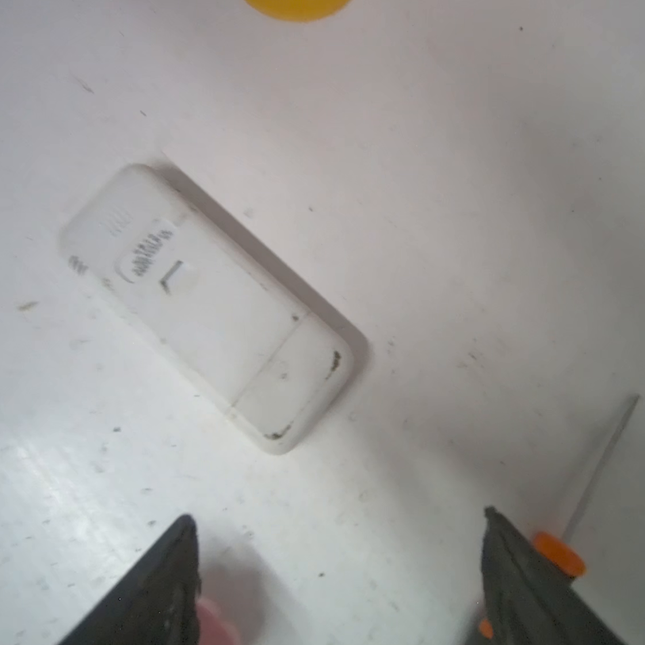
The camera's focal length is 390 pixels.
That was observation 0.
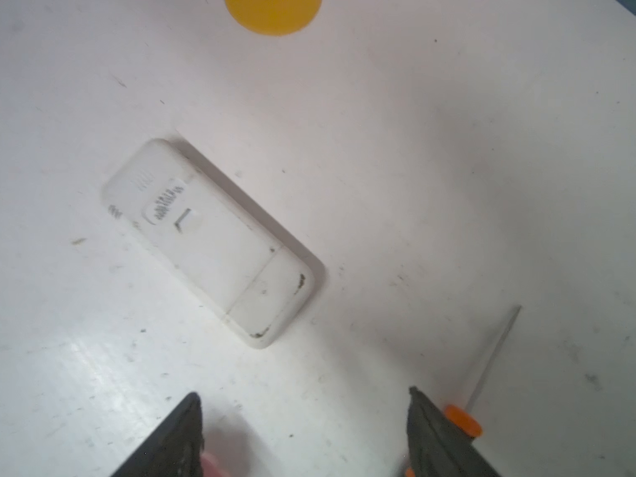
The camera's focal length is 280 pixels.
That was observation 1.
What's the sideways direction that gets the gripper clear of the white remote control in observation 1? Right
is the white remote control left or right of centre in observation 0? Left
